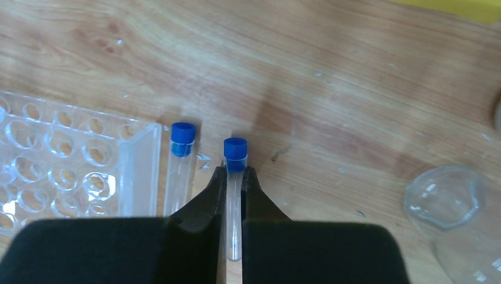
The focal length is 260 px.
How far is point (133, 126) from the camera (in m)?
0.15
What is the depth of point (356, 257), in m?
0.03
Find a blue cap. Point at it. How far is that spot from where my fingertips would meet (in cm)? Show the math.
Where the fingertips would meet: at (238, 174), depth ~ 14.9 cm
Blue cap: at (183, 133), depth ~ 13.8 cm
Ahead = object depth - fingertip depth = 13.8 - 14.9 = -1.1 cm
Right of the fingertips ~ -2.9 cm
Down from the fingertips ~ -2.3 cm
Total distance = sqrt(ahead**2 + right**2 + down**2) = sqrt((-1.1)**2 + (-2.9)**2 + (-2.3)**2) = 3.9 cm
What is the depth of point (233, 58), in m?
0.13
